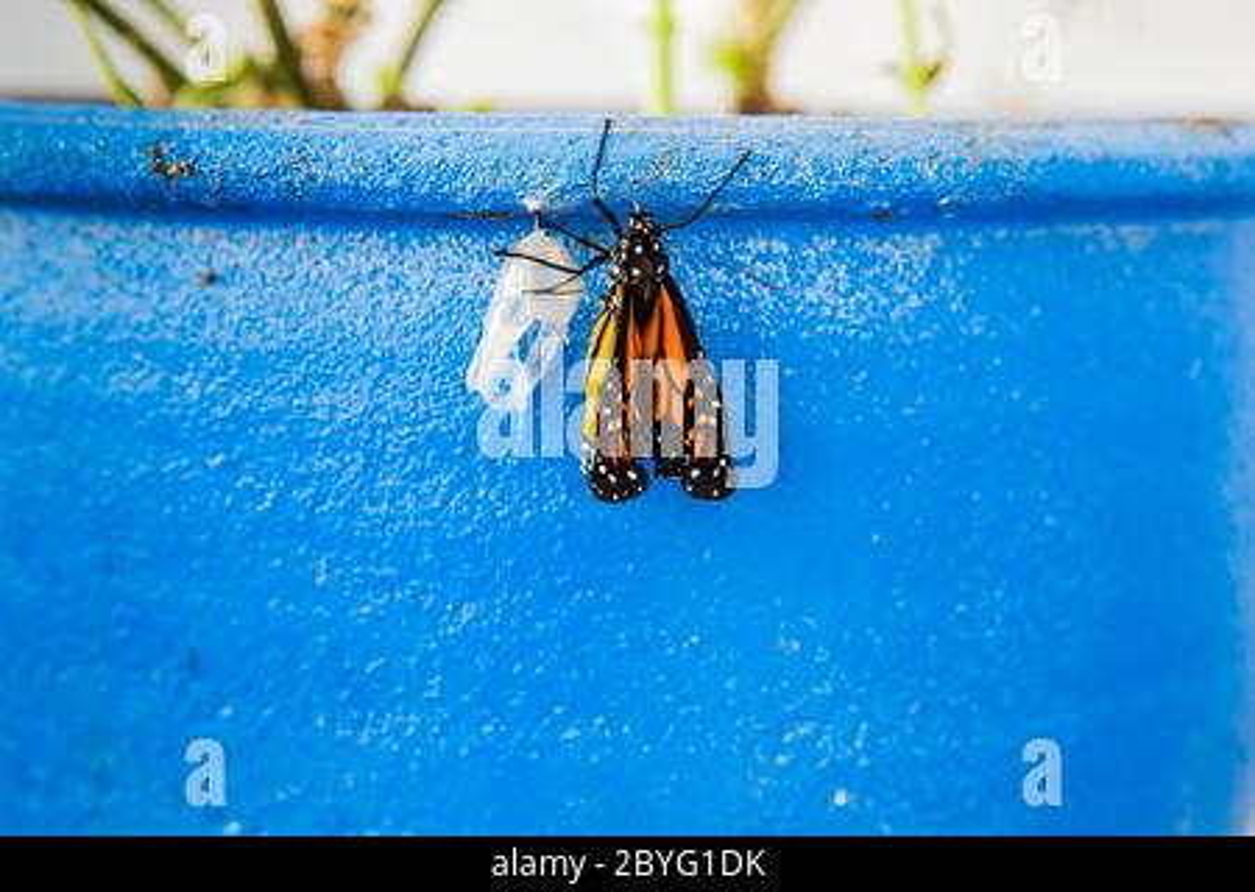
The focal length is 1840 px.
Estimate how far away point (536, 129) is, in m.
0.251
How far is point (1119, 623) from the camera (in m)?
0.268
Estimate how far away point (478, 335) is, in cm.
25.6
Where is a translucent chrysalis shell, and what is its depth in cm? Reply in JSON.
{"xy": [525, 324], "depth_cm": 25.1}
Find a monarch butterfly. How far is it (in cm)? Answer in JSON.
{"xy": [648, 363], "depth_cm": 24.7}
